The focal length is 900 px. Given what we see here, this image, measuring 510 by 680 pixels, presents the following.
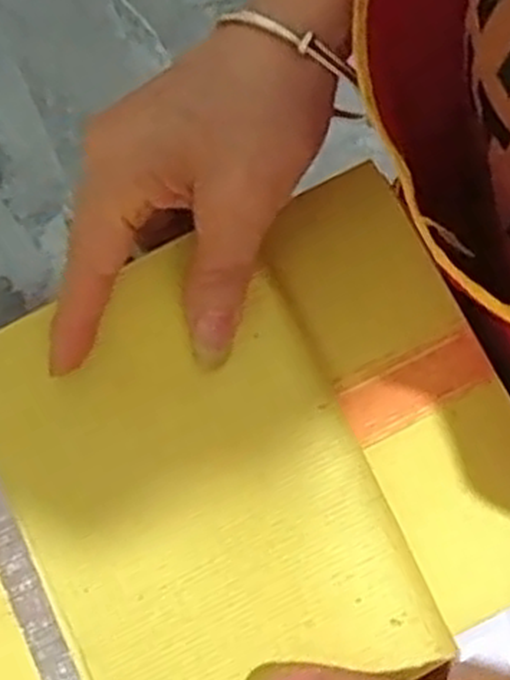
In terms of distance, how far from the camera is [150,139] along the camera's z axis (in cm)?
26.8

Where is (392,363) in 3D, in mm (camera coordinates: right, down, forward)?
(47, 8, 306)

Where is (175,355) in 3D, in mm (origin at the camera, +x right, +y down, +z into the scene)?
(-26, 5, 302)

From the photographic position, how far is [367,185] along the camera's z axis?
32.3cm

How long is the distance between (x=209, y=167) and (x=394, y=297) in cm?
8.4

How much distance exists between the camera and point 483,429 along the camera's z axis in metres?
0.30

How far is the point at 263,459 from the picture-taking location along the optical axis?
11.21 inches

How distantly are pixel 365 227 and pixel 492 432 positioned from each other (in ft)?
0.28

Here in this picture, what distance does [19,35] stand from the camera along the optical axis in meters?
1.50

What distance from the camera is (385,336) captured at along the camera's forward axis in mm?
309

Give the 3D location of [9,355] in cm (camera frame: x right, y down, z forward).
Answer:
(-8.2, 0.5, 30.7)

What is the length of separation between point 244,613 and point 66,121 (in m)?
1.29

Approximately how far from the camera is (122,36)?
150.3 centimetres

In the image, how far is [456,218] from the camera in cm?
29.0

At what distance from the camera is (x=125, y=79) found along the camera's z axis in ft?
4.87

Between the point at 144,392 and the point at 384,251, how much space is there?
97 mm
